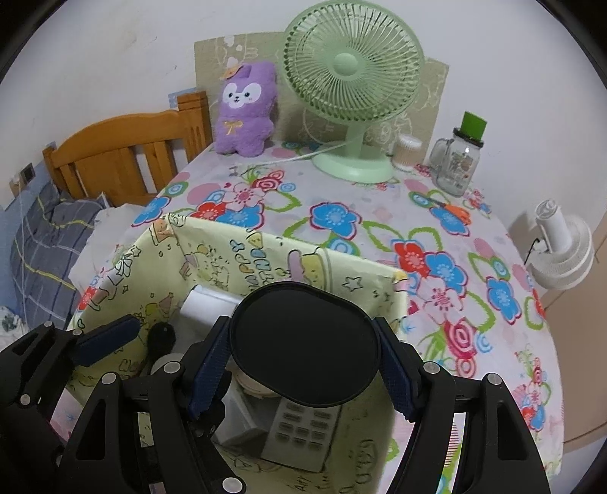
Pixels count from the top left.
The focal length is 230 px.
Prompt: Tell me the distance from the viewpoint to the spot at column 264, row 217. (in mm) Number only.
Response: 322

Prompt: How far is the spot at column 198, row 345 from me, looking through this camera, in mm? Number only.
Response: 88

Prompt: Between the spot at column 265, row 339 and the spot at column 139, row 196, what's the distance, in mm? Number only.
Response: 839

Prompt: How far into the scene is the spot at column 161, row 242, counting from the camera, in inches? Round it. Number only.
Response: 7

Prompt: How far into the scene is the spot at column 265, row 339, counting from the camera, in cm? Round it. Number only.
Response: 11

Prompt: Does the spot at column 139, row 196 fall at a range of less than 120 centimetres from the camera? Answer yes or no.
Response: Yes.

